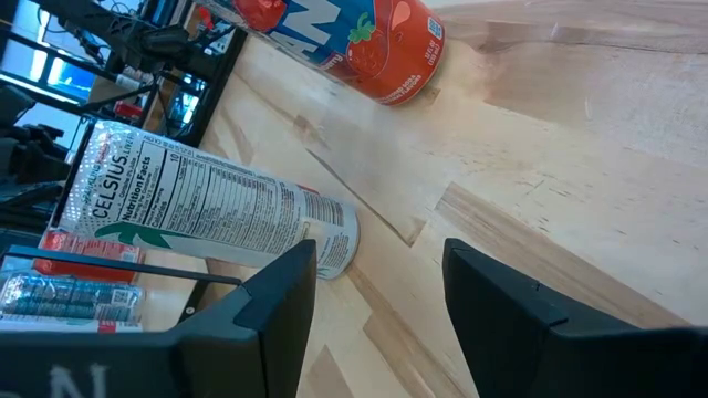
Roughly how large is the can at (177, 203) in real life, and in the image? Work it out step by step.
Real size: about 15.4 cm
Opposite edges: (72, 171), (352, 256)
Size in the image = sqrt((352 - 72)^2 + (256 - 171)^2) = 293 px
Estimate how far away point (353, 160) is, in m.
0.28
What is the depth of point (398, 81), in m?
0.22
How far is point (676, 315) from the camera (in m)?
0.11
